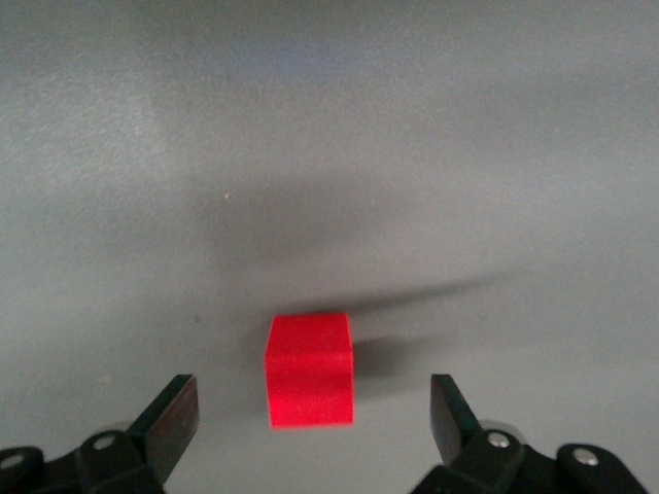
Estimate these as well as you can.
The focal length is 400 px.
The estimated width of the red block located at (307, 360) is 3.4cm.
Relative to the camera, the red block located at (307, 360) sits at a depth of 15.4cm.
